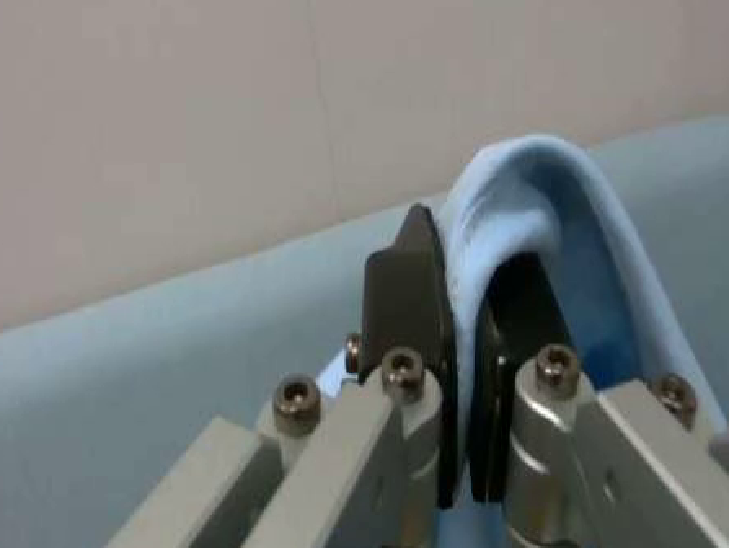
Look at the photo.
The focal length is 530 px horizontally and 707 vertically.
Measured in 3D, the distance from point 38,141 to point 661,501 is 70.6 cm.
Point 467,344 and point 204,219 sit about 62.5 cm from each other.
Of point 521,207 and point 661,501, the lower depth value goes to point 661,501.
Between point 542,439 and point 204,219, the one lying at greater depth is point 204,219.
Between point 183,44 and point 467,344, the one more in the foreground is point 467,344.
